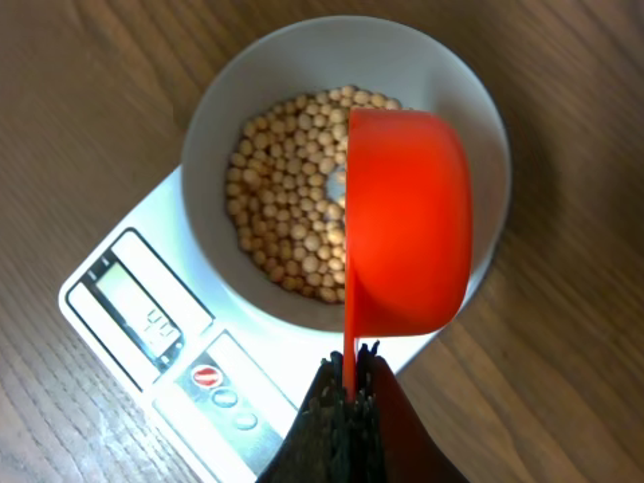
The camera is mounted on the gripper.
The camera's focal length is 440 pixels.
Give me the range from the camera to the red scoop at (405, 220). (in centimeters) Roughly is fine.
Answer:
10
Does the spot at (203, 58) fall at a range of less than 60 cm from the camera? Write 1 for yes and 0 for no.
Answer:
1
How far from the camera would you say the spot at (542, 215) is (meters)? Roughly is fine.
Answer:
0.23
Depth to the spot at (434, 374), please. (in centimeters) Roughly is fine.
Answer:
23
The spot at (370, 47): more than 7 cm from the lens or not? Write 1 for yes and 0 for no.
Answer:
1
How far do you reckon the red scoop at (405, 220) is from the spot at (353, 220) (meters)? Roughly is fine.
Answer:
0.01
